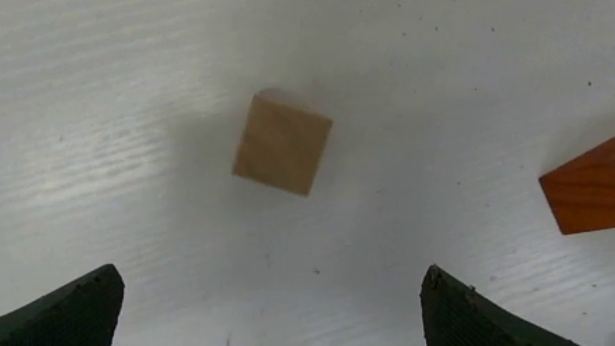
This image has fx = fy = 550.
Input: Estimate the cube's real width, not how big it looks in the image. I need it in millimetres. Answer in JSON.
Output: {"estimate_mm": 29}
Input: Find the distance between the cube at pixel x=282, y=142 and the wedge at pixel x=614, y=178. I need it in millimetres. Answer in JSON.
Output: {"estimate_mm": 133}
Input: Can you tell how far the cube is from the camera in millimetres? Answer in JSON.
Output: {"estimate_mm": 192}
